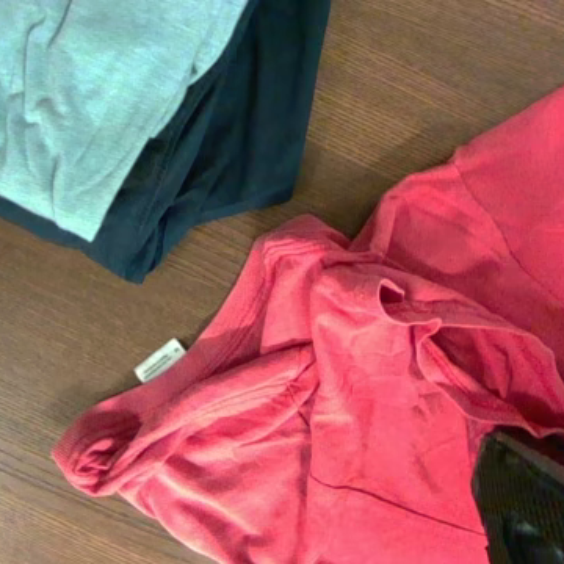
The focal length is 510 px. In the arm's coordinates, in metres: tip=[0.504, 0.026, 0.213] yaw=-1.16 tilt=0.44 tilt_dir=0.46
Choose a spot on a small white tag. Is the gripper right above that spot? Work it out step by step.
Small white tag: at (169, 353)
Spot straight below the gripper: (238, 331)
Gap right in the image ≈ -0.043 m
Gap up in the image ≈ -0.014 m
Image right, in the arm's axes = (cos(yaw), sin(yaw)) = (cos(-1.16), sin(-1.16)) = (0.399, -0.917)
Image up, in the arm's axes = (-sin(yaw), cos(yaw)) = (0.917, 0.399)
Move = gap right × image right + gap up × image up = -0.043 × (0.399, -0.917) + (-0.014) × (0.917, 0.399) = (-0.030, 0.034) m
New position = tip + move = (0.504, 0.026) + (-0.030, 0.034) = (0.474, 0.060) m
Distance to move = √((-0.030)² + 0.034²) = 0.045 m
Lined up (within 0.02 m)? 0.045 ≥ 0.02, so no
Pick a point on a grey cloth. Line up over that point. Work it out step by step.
Grey cloth: at (30, 88)
Spot straight below the gripper: (238, 331)
Gap right in the image ≈ -0.099 m
Gap up in the image ≈ 0.122 m
Image right, in the arm's axes = (cos(yaw), sin(yaw)) = (cos(-1.16), sin(-1.16)) = (0.399, -0.917)
Image up, in the arm's axes = (-sin(yaw), cos(yaw)) = (0.917, 0.399)
Move = gap right × image right + gap up × image up = -0.099 × (0.399, -0.917) + 0.122 × (0.917, 0.399) = (0.072, 0.139) m
New position = tip + move = (0.504, 0.026) + (0.072, 0.139) = (0.576, 0.165) m
Distance to move = √(0.072² + 0.139²) = 0.157 m
Lined up before moving (within 0.02 m)? 0.157 ≥ 0.02, so no
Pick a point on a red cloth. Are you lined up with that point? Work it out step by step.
Red cloth: at (290, 448)
Spot straight below the gripper: (238, 331)
Gap right in the image ≈ 0.032 m
Gap up in the image ≈ -0.070 m
Image right, in the arm's axes = (cos(yaw), sin(yaw)) = (cos(-1.16), sin(-1.16)) = (0.399, -0.917)
Image up, in the arm's axes = (-sin(yaw), cos(yaw)) = (0.917, 0.399)
Move = gap right × image right + gap up × image up = 0.032 × (0.399, -0.917) + (-0.070) × (0.917, 0.399) = (-0.051, -0.057) m
New position = tip + move = (0.504, 0.026) + (-0.051, -0.057) = (0.453, -0.031) m
Distance to move = √((-0.051)² + (-0.057)²) = 0.076 m
Lined up (within 0.02 m)? 0.076 ≥ 0.02, so no
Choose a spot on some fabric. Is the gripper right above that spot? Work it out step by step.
Fabric: at (215, 171)
Spot straight below the gripper: (238, 331)
Gap right in the image ≈ -0.014 m
Gap up in the image ≈ 0.092 m
Image right, in the arm's axes = (cos(yaw), sin(yaw)) = (cos(-1.16), sin(-1.16)) = (0.399, -0.917)
Image up, in the arm's axes = (-sin(yaw), cos(yaw)) = (0.917, 0.399)
Move = gap right × image right + gap up × image up = -0.014 × (0.399, -0.917) + 0.092 × (0.917, 0.399) = (0.079, 0.050) m
New position = tip + move = (0.504, 0.026) + (0.079, 0.050) = (0.583, 0.076) m
Distance to move = √(0.079² + 0.050²) = 0.093 m
Lined up (within 0.02 m)? 0.093 ≥ 0.02, so no
